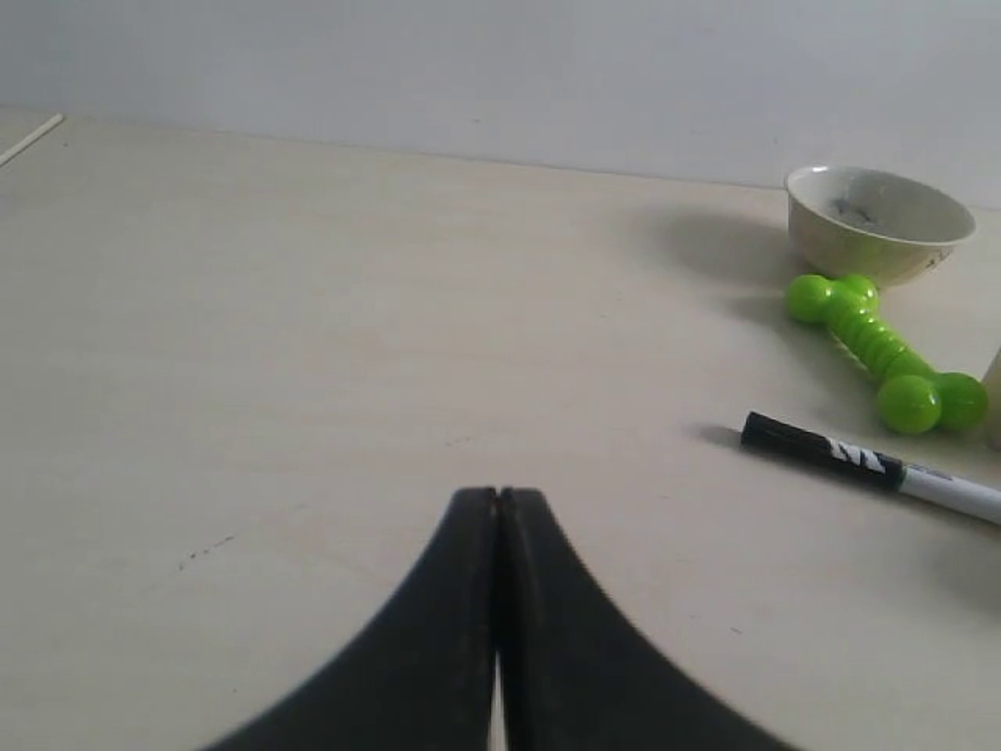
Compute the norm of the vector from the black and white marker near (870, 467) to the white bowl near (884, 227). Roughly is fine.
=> 0.28 m
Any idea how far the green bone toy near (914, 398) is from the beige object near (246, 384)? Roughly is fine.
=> 0.35 m
